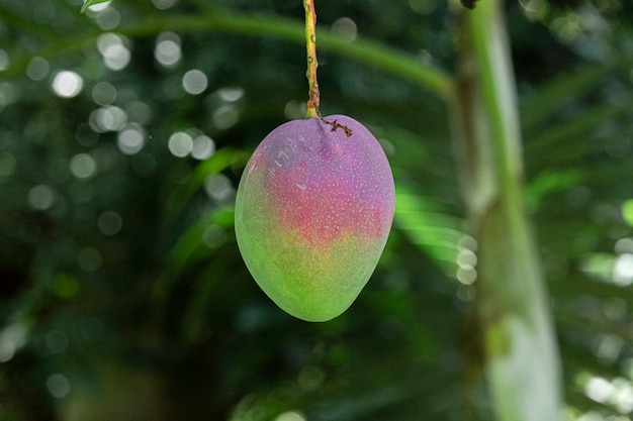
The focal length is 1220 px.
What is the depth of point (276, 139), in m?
0.68
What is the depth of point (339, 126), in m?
0.68
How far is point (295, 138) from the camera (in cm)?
67.6
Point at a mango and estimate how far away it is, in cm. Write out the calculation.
Location: (315, 214)
Edge pixels: (301, 317), (328, 117)
Size in pixels = sqrt((328 - 301)^2 + (317 - 117)^2) = 202 px
True size ≈ 11.2 cm
Distance = focal length * true size / size in pixels = 1220 * 11.2 / 202 = 67.6 cm
